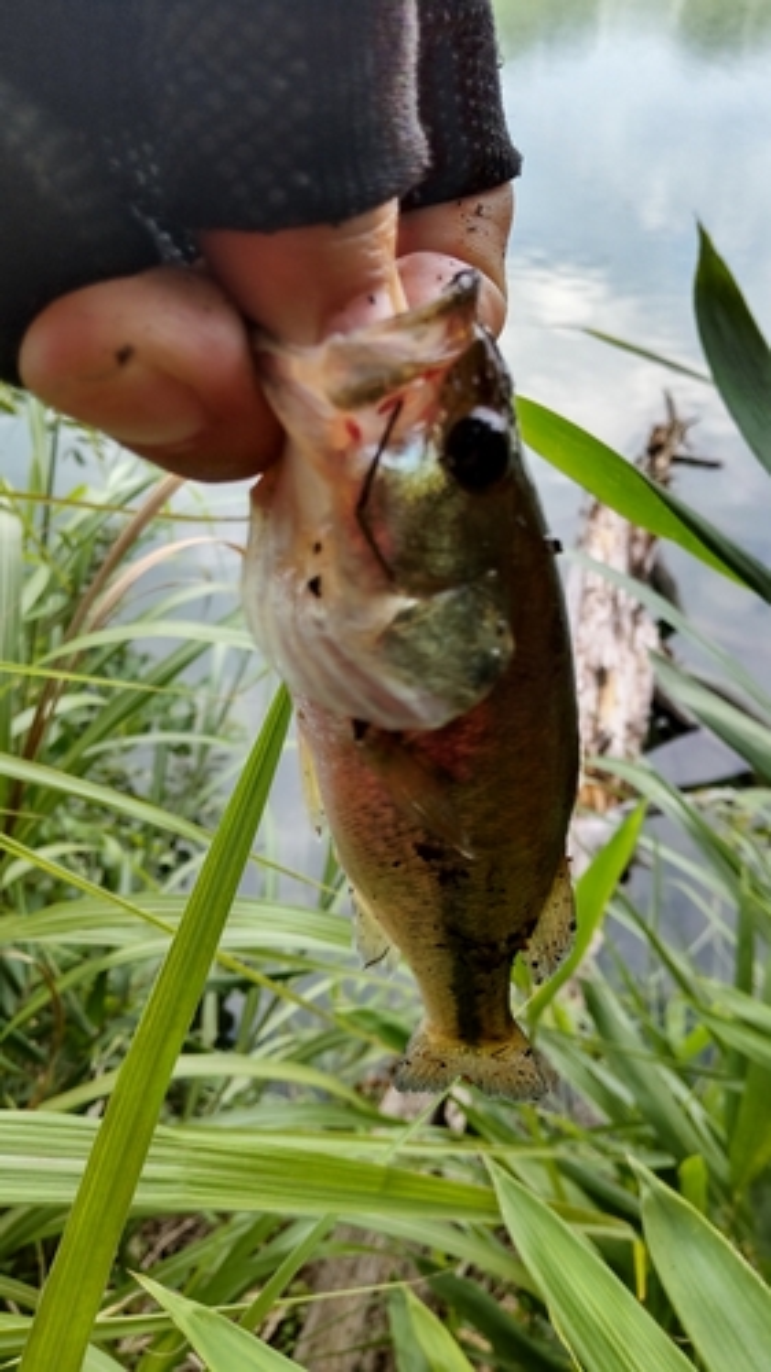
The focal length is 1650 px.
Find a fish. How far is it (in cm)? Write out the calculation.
Pixel: (426, 668)
Endpoints: (377, 330), (492, 1087)
Size in the image = √((492 − 377)² + (1087 − 330)²) = 766 px
Real size ≈ 13.8 cm
Depth = focal length × real size / size in the image = 1650 × 13.8 / 766 = 29.7 cm
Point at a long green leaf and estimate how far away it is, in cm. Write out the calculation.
Pixel: (591, 904)
Endpoints: (533, 1024), (640, 805)
Size in the image = √((640 − 533)² + (1024 − 805)²) = 244 px
Real size ≈ 8.1 cm
Depth = focal length × real size / size in the image = 1650 × 8.1 / 244 = 54.8 cm
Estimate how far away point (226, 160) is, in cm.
23.5
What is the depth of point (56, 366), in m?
0.246
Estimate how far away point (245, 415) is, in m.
0.267
